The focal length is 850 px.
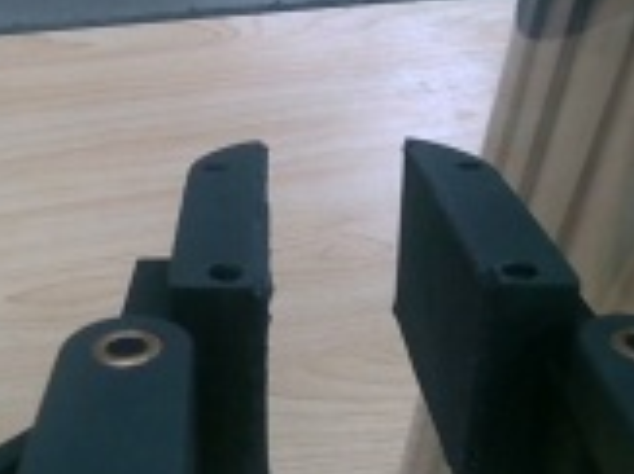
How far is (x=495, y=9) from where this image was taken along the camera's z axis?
520 millimetres

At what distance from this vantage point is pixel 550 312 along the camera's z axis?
7.7 centimetres

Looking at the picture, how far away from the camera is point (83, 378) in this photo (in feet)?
0.21

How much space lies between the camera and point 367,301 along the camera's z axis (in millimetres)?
340

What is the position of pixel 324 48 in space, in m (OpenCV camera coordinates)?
(0.004, -0.105, 0.465)

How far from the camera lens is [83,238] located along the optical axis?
0.34 metres

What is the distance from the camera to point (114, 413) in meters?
0.06

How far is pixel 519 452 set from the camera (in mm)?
83

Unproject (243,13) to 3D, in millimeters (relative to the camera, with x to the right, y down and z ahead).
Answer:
(-145, -435, 1608)

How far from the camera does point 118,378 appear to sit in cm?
6.5

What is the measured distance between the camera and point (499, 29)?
0.51 m
